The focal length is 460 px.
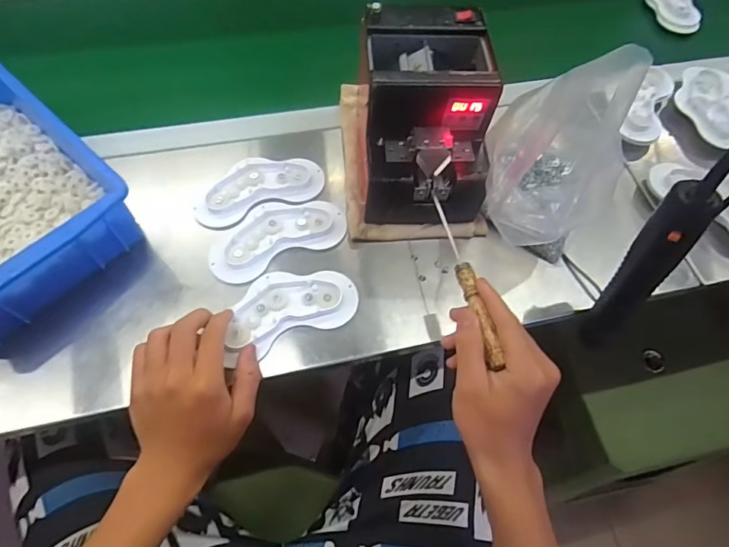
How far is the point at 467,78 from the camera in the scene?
423 mm

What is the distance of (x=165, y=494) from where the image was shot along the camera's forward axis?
38.0 cm

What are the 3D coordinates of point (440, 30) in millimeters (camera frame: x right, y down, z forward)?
(77, -249, 463)

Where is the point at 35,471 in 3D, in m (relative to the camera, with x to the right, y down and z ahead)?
(-0.339, 0.202, 0.485)

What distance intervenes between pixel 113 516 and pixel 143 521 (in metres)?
0.028

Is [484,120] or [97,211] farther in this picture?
[484,120]

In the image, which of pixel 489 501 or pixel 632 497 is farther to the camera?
pixel 632 497

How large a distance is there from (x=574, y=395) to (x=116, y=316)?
0.667 m

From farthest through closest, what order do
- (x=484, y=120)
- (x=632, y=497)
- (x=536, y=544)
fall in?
(x=632, y=497)
(x=484, y=120)
(x=536, y=544)

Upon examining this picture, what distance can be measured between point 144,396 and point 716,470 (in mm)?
1215

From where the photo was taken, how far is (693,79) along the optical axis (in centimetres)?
65.3

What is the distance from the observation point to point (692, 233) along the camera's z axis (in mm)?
372

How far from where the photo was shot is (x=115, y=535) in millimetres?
365

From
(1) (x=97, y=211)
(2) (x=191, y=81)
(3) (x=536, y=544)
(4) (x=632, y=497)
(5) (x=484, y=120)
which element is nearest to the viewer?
(3) (x=536, y=544)

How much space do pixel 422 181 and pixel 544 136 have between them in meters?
0.121

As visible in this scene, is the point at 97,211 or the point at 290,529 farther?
the point at 290,529

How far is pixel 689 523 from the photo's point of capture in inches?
39.44

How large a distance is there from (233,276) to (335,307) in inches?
4.46

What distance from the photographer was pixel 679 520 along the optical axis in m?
1.014

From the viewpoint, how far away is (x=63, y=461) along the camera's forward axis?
49.1 cm

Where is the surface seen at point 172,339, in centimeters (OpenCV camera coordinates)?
(-16.6, 5.6, 40.4)

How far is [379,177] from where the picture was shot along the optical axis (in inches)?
17.55

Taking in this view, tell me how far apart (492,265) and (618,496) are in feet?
2.748
